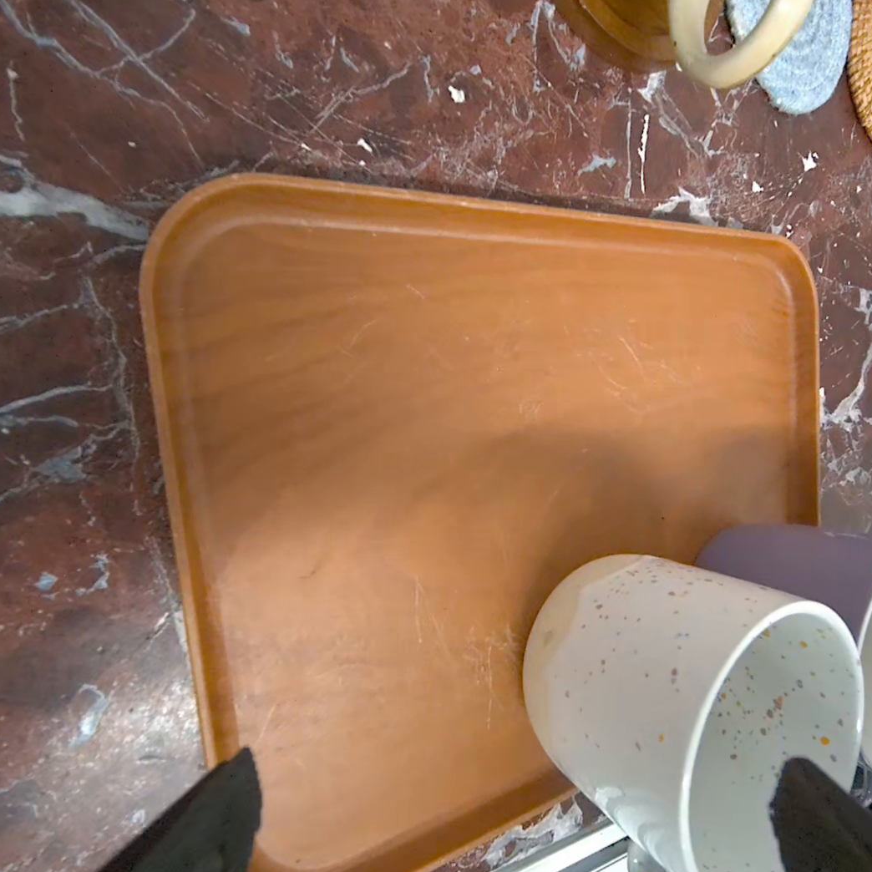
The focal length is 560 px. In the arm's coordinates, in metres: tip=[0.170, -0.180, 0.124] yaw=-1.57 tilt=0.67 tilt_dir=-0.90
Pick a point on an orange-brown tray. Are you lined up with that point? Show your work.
Orange-brown tray: at (469, 394)
Spot straight below the gripper: (329, 612)
Error right in the image: about 0.053 m
Error up in the image: about 0.070 m
Image right, in the arm's axes = (cos(yaw), sin(yaw)) = (cos(-1.57), sin(-1.57)) = (0.001, -1.000)
Image up, in the arm's axes = (-sin(yaw), cos(yaw)) = (1.000, 0.001)
Move = error right * image right + error up * image up = 0.053 * (0.001, -1.000) + 0.070 * (1.000, 0.001) = (0.070, -0.053) m
New position = tip + move = (0.170, -0.180) + (0.070, -0.053) = (0.240, -0.233) m
Length of the move = sqrt(0.070^2 + (-0.053)^2) = 0.088 m
Lined up (within 0.02 m)? 0.088 >= 0.02, so no
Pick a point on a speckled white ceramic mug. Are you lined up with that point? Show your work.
Speckled white ceramic mug: at (692, 676)
Spot straight below the gripper: (329, 612)
Error right in the image: about 0.074 m
Error up in the image: about -0.006 m
Image right, in the arm's axes = (cos(yaw), sin(yaw)) = (cos(-1.57), sin(-1.57)) = (0.001, -1.000)
Image up, in the arm's axes = (-sin(yaw), cos(yaw)) = (1.000, 0.001)
Move = error right * image right + error up * image up = 0.074 * (0.001, -1.000) + (-0.006) * (1.000, 0.001) = (-0.006, -0.074) m
New position = tip + move = (0.170, -0.180) + (-0.006, -0.074) = (0.164, -0.254) m
Length of the move = sqrt((-0.006)^2 + (-0.074)^2) = 0.074 m
Lined up (within 0.02 m)? 0.074 >= 0.02, so no
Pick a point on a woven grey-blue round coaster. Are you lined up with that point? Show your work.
Woven grey-blue round coaster: at (798, 81)
Spot straight below the gripper: (329, 612)
Error right in the image: about 0.245 m
Error up in the image: about 0.228 m
Image right, in the arm's axes = (cos(yaw), sin(yaw)) = (cos(-1.57), sin(-1.57)) = (0.001, -1.000)
Image up, in the arm's axes = (-sin(yaw), cos(yaw)) = (1.000, 0.001)
Move = error right * image right + error up * image up = 0.245 * (0.001, -1.000) + 0.228 * (1.000, 0.001) = (0.228, -0.245) m
New position = tip + move = (0.170, -0.180) + (0.228, -0.245) = (0.398, -0.425) m
Length of the move = sqrt(0.228^2 + (-0.245)^2) = 0.335 m
Lined up (within 0.02 m)? 0.335 >= 0.02, so no
